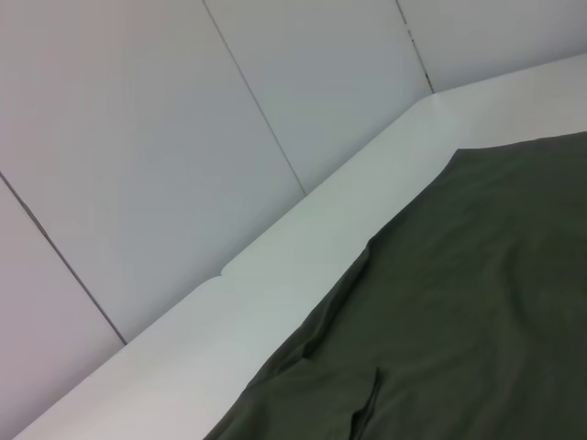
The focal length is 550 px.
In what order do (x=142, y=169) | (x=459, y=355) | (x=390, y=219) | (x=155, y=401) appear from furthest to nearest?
(x=142, y=169) → (x=390, y=219) → (x=155, y=401) → (x=459, y=355)

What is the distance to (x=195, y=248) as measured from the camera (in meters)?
0.871

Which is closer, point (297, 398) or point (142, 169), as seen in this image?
point (297, 398)

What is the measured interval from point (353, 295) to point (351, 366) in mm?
117

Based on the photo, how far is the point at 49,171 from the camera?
0.730 m

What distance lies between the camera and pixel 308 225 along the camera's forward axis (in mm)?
836

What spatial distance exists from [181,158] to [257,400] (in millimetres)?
466

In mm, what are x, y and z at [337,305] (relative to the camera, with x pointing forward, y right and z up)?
(569, 40, -85)

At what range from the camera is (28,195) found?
71.7 cm

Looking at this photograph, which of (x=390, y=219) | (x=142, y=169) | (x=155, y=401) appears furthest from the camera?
(x=142, y=169)

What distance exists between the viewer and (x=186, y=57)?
840 mm

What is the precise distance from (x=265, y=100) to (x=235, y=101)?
5.9 cm

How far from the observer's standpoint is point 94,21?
29.59 inches

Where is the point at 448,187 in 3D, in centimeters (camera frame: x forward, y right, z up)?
(69.5, 18.6, 4.4)

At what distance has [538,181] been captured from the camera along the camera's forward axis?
0.595 metres

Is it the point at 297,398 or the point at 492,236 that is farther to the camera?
the point at 492,236

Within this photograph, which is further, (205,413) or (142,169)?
(142,169)

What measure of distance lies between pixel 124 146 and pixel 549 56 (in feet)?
2.292

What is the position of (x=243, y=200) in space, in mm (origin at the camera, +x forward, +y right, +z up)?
(920, -91, 37)

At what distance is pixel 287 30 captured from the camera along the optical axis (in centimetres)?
95.0

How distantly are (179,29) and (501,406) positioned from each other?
0.693 meters

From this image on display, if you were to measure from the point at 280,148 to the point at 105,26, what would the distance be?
33.3 cm

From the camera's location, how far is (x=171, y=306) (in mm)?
850
